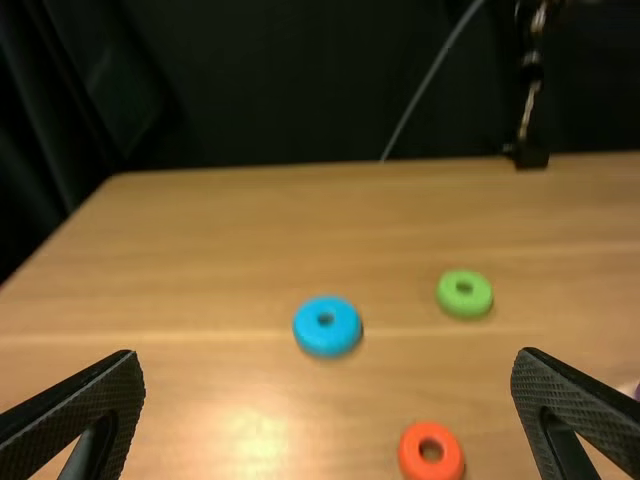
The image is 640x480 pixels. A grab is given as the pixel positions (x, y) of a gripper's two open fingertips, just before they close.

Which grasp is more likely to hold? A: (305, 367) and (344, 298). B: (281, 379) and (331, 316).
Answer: A

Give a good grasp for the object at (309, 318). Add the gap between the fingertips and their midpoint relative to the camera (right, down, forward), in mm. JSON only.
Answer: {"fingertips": [[283, 334], [371, 327]], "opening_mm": 83, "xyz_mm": [4, 87, 365]}

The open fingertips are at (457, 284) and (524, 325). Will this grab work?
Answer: No

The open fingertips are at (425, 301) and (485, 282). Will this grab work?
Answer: Yes

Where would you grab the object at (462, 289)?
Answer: [[425, 290], [502, 309]]

